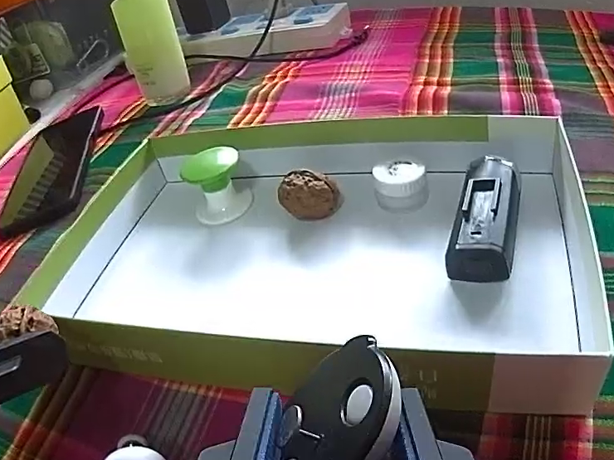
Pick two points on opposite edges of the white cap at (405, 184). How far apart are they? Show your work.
Actual span ≈ 2.5 cm
Endpoints: (374, 184), (426, 184)
Apparent span = 426 - 374 = 52 px
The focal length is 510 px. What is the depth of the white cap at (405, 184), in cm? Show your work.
Depth = focal length × actual span / apparent span = 510 × 2.5 / 52 = 24.5 cm
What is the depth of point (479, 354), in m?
0.143
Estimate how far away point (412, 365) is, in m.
0.153
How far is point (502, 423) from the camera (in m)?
0.163
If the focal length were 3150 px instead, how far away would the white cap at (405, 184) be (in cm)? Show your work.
Depth = focal length × actual span / apparent span = 3150 × 2.5 / 52 = 151.4 cm
